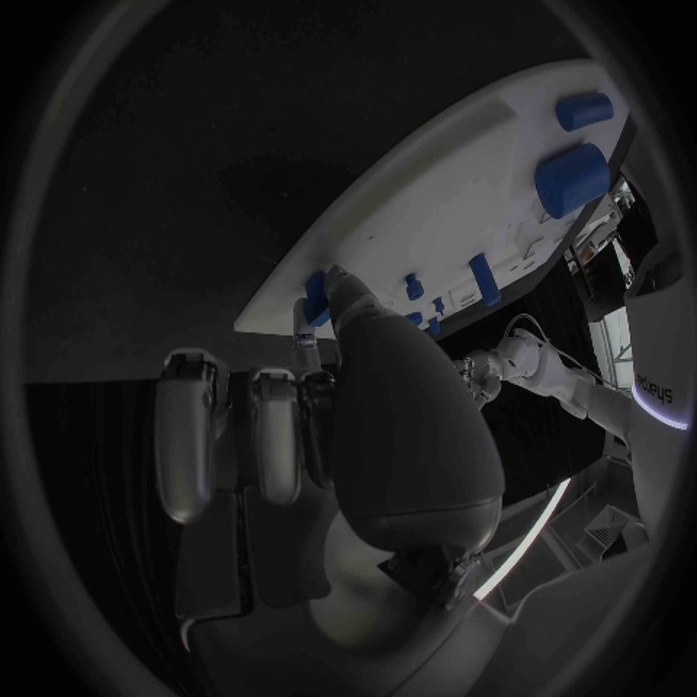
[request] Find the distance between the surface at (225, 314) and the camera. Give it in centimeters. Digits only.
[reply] 14.6
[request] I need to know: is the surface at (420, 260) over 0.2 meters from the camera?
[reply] no
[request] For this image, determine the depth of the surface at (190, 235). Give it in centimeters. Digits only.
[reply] 7.6
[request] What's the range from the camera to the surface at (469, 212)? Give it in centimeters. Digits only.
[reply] 9.3
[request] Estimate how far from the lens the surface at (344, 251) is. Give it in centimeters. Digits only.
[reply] 10.3
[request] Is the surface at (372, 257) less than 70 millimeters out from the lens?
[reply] no
